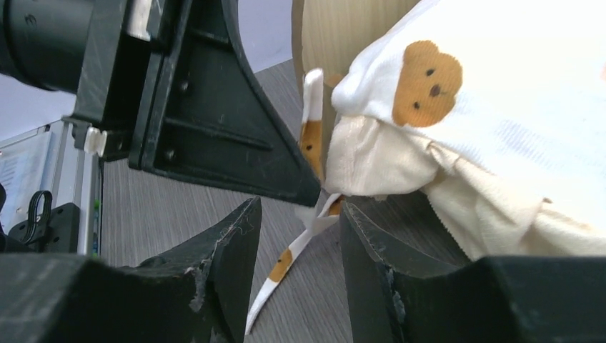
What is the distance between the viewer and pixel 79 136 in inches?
4.28

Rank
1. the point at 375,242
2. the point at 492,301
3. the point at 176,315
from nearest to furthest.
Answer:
the point at 492,301 < the point at 176,315 < the point at 375,242

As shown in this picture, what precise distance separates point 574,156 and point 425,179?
0.197 feet

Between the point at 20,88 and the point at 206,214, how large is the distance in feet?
1.228

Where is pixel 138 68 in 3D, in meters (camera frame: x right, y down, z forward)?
(-0.066, -0.041, 0.122)

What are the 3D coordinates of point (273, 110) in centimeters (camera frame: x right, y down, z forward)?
(-1.5, -2.9, 14.3)

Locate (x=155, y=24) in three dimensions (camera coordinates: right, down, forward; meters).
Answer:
(-0.054, -0.054, 0.111)

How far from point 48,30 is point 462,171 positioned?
17.0cm

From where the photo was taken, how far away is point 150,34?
0.366 feet

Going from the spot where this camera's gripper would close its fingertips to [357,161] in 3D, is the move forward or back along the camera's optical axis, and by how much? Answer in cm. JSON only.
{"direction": "forward", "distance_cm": 3.0}

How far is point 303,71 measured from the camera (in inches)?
8.10

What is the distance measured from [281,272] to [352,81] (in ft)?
0.540

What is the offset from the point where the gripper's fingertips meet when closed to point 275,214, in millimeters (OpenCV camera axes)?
(-25, 24, 152)

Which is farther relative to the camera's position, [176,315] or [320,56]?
[320,56]

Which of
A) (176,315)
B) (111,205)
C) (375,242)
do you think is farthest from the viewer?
(111,205)

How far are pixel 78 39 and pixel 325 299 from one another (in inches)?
8.67

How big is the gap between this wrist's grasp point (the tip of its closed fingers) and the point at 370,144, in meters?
0.058

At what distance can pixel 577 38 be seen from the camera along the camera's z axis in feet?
0.372

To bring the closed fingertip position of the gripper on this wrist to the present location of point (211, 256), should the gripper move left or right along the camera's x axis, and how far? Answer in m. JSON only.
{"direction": "left", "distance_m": 0.021}

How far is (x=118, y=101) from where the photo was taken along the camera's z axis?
11.6 centimetres

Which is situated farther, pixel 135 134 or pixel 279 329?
pixel 279 329

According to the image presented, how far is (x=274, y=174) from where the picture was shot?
0.152 m

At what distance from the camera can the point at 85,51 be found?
10.8 centimetres

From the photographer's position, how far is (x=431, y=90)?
0.135 metres

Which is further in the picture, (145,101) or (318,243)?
(318,243)

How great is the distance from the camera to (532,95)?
4.54 inches
